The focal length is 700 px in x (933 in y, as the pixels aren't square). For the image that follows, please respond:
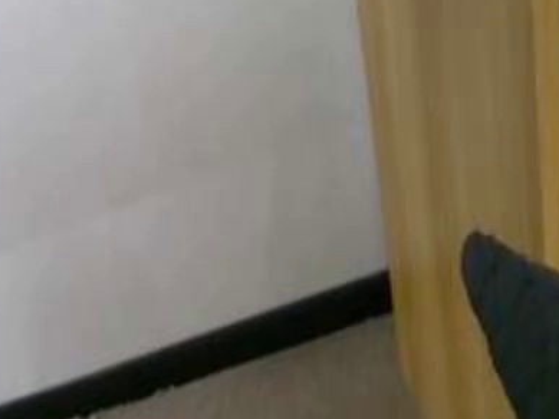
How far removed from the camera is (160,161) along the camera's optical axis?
0.967 m

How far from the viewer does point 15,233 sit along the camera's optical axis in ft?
3.139

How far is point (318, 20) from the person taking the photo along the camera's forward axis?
3.148ft

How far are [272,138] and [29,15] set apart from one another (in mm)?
352

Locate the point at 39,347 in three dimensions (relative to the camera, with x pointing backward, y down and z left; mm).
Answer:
(-1009, 157, 364)

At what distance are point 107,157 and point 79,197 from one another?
0.060 m

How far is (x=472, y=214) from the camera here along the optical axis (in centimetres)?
63.3

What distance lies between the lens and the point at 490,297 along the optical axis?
0.416ft

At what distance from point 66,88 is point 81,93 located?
2.0 centimetres

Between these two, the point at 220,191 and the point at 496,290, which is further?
the point at 220,191

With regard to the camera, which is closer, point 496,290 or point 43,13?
point 496,290

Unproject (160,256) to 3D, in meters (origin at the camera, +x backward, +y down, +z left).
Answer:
(-1.003, 0.050, 0.175)

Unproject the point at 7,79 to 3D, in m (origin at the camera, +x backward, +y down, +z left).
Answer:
(-0.900, -0.134, 0.366)

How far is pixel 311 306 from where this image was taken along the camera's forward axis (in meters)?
1.060

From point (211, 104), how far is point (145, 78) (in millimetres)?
94

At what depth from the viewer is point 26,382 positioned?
1.018 metres

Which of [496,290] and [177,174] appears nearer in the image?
[496,290]

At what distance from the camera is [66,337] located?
101.2cm

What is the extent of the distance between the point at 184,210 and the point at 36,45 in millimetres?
267

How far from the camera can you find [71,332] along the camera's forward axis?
101.0 centimetres

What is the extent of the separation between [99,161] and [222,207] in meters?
0.180
